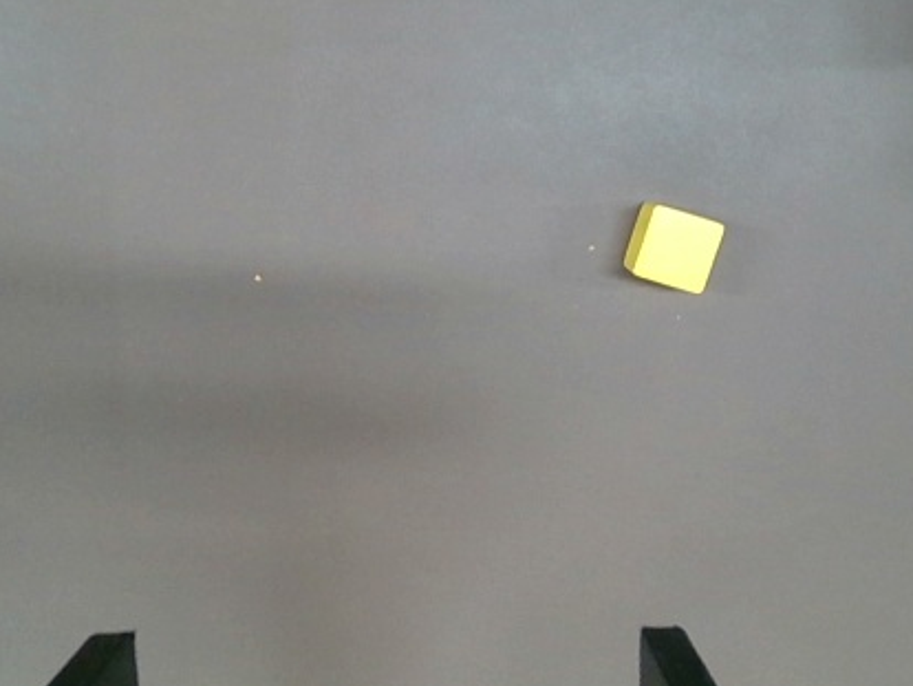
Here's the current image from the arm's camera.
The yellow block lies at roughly 579 mm from the camera.
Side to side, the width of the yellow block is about 56 mm.
